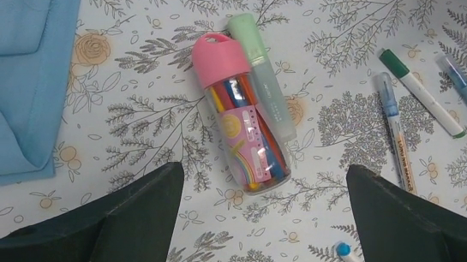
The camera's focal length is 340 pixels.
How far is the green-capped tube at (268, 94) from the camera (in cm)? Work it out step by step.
True size: about 11.6 cm
Edges: (237, 15), (287, 140)
Apparent size = sqrt((287 - 237)^2 + (140 - 15)^2) = 135 px
Distance = focal length * true size / apparent size = 340 * 11.6 / 135 = 29.2 cm
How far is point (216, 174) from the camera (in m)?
0.299
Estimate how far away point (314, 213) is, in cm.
32.0
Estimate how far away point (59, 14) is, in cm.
26.8
